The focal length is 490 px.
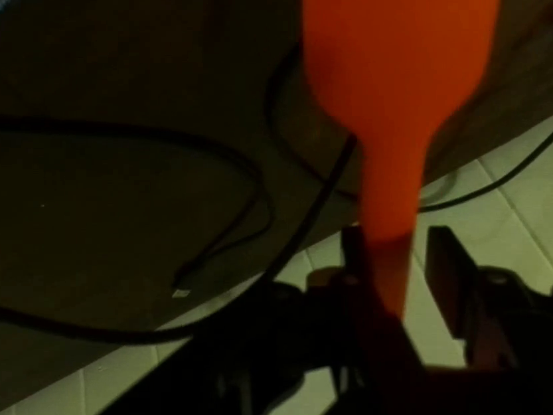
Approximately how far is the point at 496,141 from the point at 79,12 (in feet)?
1.080

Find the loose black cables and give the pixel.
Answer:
(50, 125)

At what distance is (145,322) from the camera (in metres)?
0.440

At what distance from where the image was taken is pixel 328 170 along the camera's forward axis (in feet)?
1.121

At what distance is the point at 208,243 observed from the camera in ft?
1.216

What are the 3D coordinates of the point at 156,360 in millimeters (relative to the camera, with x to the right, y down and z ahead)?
(-107, 138, 451)

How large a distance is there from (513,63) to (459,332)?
0.253 meters

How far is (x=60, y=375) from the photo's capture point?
0.479 meters

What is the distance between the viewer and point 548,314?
10.2 centimetres

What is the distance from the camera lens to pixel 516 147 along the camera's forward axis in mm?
401

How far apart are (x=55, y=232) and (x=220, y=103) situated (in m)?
0.134

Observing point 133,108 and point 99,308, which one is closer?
point 133,108

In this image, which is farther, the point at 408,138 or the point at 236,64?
the point at 236,64

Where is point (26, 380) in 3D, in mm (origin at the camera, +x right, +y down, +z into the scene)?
(-225, 157, 462)

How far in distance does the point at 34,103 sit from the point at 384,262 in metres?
0.176

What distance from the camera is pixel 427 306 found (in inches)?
14.87

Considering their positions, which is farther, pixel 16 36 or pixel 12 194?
pixel 12 194

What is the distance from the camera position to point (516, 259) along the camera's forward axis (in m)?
0.365
